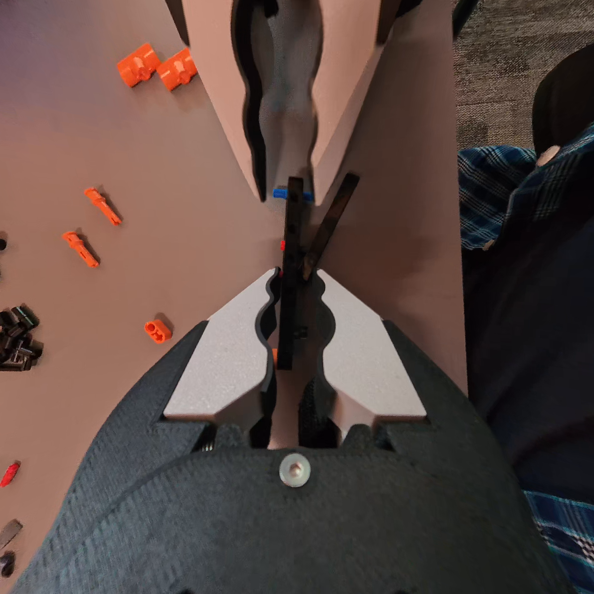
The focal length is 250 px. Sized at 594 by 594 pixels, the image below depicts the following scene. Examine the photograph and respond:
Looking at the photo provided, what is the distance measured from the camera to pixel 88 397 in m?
0.16

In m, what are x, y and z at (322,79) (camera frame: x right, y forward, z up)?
(0.010, 0.093, 0.081)

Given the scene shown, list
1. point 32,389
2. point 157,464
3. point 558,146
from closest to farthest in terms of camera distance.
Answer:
point 157,464 → point 558,146 → point 32,389

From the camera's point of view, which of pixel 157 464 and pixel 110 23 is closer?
pixel 157 464

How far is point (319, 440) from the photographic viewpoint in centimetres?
15.7

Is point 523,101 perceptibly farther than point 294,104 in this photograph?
Yes

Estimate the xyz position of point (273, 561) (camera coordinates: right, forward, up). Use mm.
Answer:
(-4, 39, -41)

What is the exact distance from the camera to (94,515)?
4.6cm

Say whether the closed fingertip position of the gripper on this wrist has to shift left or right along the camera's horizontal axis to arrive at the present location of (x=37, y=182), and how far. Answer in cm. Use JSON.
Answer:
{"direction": "left", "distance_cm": 16.5}

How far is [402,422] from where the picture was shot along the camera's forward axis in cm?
6.2

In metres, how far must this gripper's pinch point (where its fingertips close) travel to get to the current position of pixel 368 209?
0.06

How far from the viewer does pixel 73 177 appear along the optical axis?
15.7 centimetres

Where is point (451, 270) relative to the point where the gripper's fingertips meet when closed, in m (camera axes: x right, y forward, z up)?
(0.094, 0.001, 0.001)

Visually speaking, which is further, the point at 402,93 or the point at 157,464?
the point at 402,93

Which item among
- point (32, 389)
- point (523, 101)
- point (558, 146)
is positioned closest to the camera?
point (558, 146)

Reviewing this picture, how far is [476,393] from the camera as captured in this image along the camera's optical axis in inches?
5.74

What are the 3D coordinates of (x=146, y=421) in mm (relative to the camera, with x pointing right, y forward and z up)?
(-37, 61, -31)

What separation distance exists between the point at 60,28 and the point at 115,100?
5.4cm

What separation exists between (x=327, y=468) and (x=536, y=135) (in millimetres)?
224

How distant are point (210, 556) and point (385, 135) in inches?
7.46

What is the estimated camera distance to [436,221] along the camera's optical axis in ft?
0.50

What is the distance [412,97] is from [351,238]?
9.0cm

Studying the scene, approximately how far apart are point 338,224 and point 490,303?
102 mm

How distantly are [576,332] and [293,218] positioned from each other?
136 millimetres

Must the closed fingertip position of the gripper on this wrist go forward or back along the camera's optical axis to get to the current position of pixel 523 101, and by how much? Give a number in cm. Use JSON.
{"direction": "forward", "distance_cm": 70.0}

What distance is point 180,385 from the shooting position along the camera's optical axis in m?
0.07

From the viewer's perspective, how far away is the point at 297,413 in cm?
16.0
